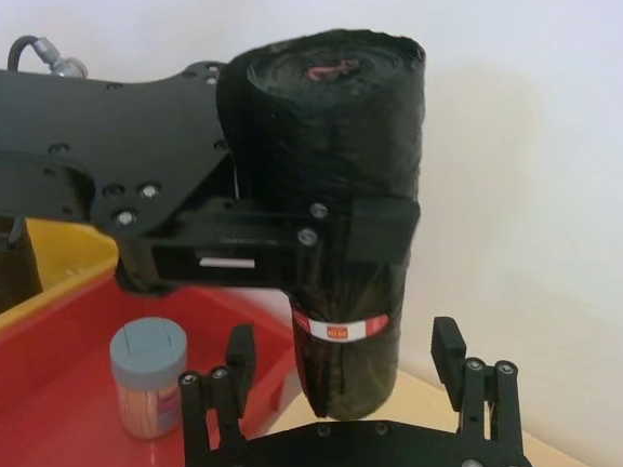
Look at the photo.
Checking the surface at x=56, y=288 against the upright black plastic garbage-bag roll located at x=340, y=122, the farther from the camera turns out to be the surface at x=56, y=288.
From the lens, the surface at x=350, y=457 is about 9.0 cm away.
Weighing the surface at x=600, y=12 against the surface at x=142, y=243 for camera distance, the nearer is the surface at x=142, y=243.
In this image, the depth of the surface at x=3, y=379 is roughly 29.7 cm.
